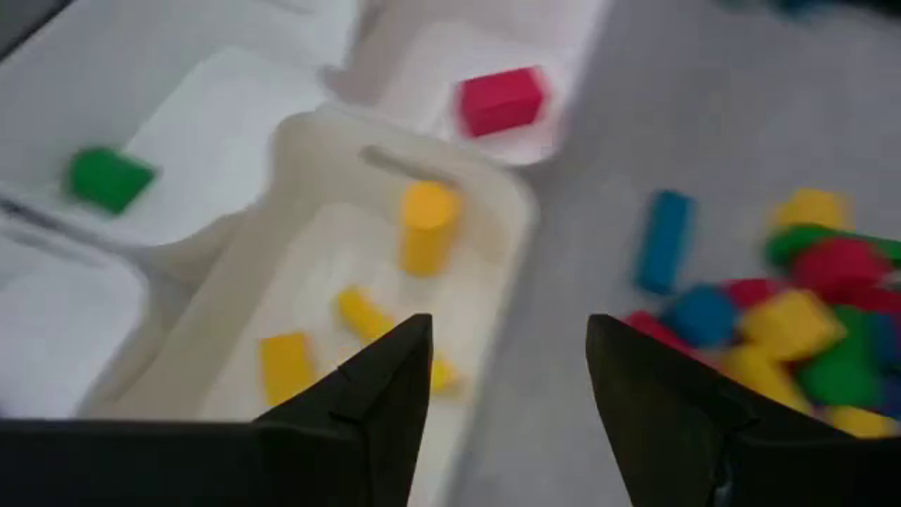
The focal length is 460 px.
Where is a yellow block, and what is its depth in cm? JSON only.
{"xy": [289, 371], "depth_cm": 24.6}
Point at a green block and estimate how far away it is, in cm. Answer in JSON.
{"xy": [107, 178], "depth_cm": 27.5}
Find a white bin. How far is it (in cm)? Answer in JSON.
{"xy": [314, 245], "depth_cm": 28.7}
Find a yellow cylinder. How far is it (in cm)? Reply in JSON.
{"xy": [432, 204], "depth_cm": 23.8}
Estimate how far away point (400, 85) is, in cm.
35.1
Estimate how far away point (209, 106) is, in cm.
32.4
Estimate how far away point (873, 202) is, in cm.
35.6
